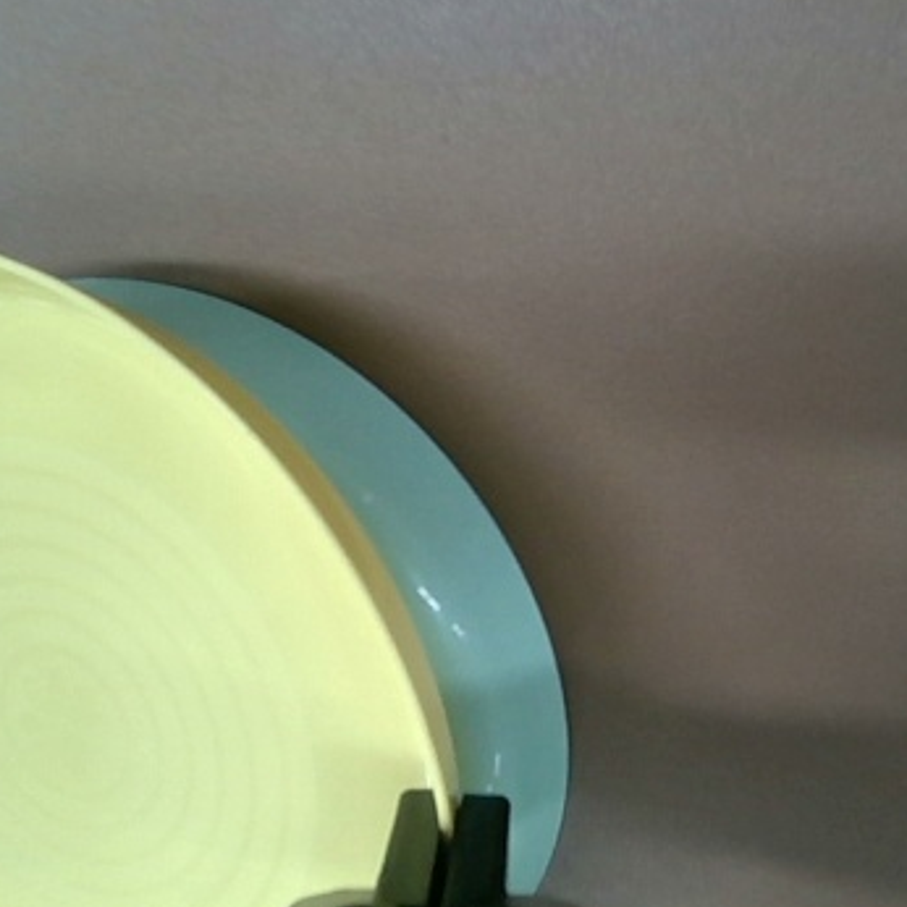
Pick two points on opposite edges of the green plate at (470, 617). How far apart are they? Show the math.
True size: about 11.6 cm
Opposite edges: (208, 294), (568, 790)
Apparent size = sqrt((568 - 208)^2 + (790 - 294)^2) = 613 px
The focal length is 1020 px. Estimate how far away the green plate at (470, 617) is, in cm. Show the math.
Distance = focal length * true size / apparent size = 1020 * 11.6 / 613 = 19.3 cm
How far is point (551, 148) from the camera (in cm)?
16.3
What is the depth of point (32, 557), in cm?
19.2
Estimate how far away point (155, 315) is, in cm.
18.5
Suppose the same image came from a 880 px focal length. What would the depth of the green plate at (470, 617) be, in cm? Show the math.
Distance = focal length * true size / apparent size = 880 * 11.6 / 613 = 16.7 cm
